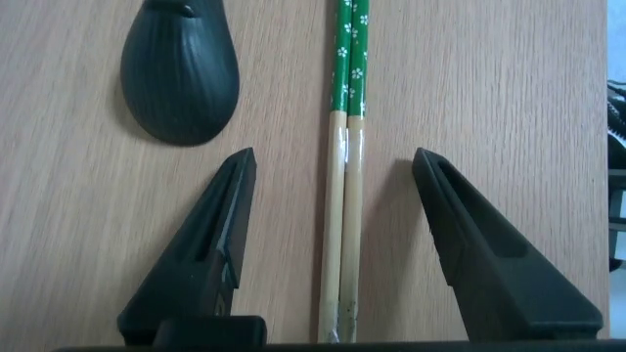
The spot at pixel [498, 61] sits 132 mm from the camera.
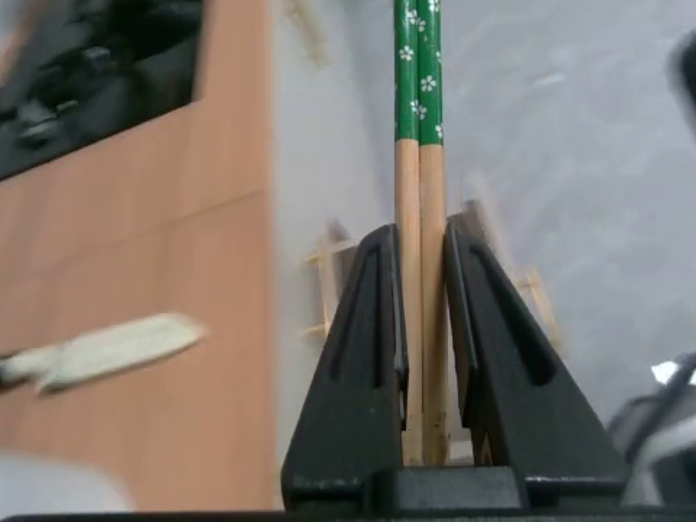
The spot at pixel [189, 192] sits 457 mm from the camera.
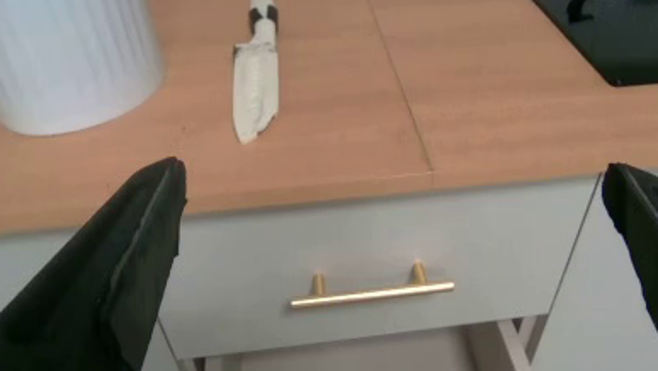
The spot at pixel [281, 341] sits 483 mm from the camera.
